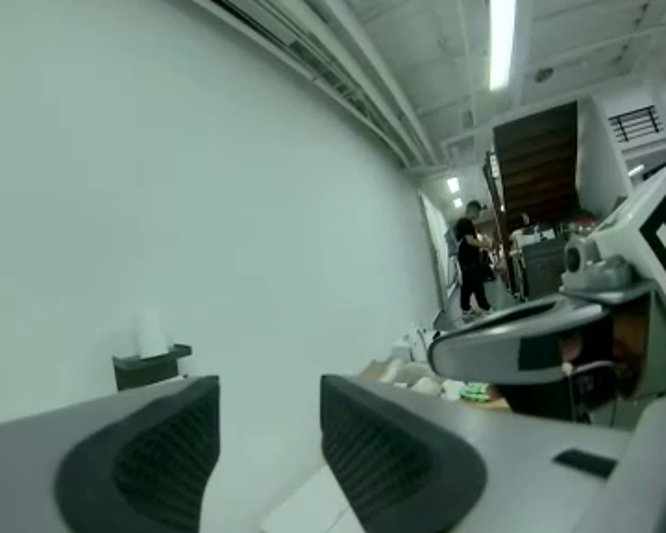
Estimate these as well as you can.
- I want to know how far the holder seen at (152, 365) is from the point at (332, 226).
- 4 ft
- how far away is the point at (308, 489) from the camera in this shot
- 3 ft
- i need the depth for the point at (332, 226)
- 5 ft
- Give the depth of the point at (520, 263) relative to the camera.
- 10 ft
- Q: distance between the point at (361, 267) and the point at (308, 489)?
- 4 ft
